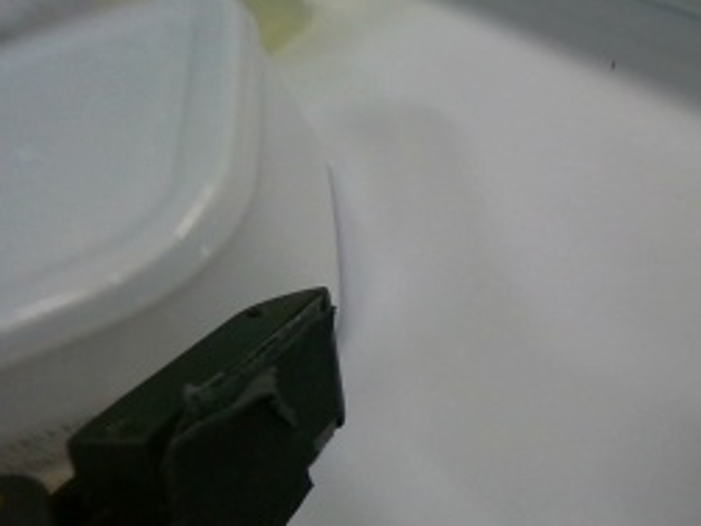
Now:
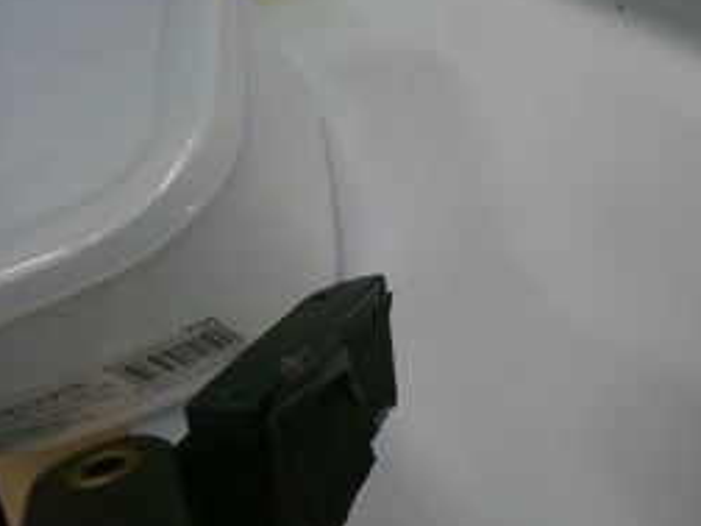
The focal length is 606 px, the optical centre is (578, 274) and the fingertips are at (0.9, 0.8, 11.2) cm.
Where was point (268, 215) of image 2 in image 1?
[278, 261]
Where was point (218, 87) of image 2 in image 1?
[235, 141]
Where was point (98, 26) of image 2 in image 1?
[127, 85]
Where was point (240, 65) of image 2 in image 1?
[256, 121]
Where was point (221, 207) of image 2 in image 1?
[234, 251]
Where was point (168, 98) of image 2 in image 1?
[189, 151]
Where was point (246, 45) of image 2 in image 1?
[261, 102]
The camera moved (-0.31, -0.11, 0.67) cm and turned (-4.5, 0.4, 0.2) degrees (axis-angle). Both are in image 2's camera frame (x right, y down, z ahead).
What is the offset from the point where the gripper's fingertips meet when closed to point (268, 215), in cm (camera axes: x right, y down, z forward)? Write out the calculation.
Same point in image 1: (278, 261)
Lens distortion: small
Corrected for the turn = (278, 261) rotated by (4.5, -0.4, -0.2) degrees = (271, 214)
Disparity in x = 271 - 268 = 3 px, too small to triangulate
Depth by eye ≈ 13.5 cm
Right of the camera = (x - centre x) * depth / focal length = (268 - 578) * 13.5 / 606 = -6.9 cm
Down from the camera = (y - centre y) * depth / focal length = (215 - 274) * 13.5 / 606 = -1.3 cm
From the fingertips = (right, down, depth) - fingertips = (-6.9, -1.3, 13.5) - (0.9, 0.8, 11.2) = (-7.8, -2.1, 2.3) cm
Between the fingers? no
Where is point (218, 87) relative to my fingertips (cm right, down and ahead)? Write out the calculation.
Same point in image 1: (235, 141)
Lens distortion: small
Corrected for the turn = (235, 141) rotated by (4.5, -0.4, -0.2) degrees = (222, 91)
Disparity in x = 222 - 218 = 4 px, too small to triangulate
Depth by eye ≈ 12.1 cm
Right of the camera = (x - centre x) * depth / focal length = (218 - 578) * 12.1 / 606 = -7.2 cm
Down from the camera = (y - centre y) * depth / focal length = (87 - 274) * 12.1 / 606 = -3.7 cm
From the fingertips = (right, down, depth) - fingertips = (-7.2, -3.7, 12.1) - (0.9, 0.8, 11.2) = (-8.1, -4.5, 0.9) cm
Between the fingers? no
